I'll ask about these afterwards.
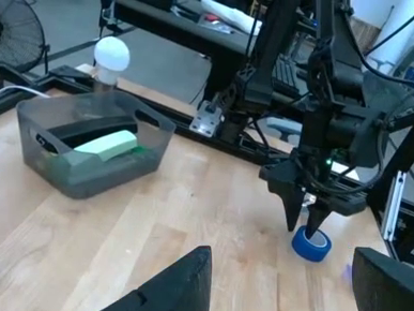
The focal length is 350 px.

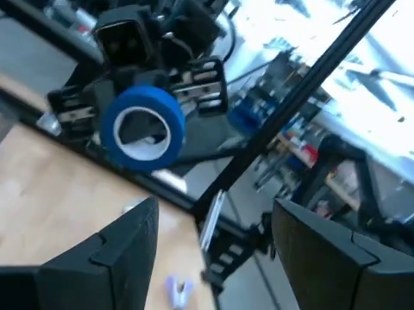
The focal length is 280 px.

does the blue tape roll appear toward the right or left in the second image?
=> Left
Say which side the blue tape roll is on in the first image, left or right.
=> Right
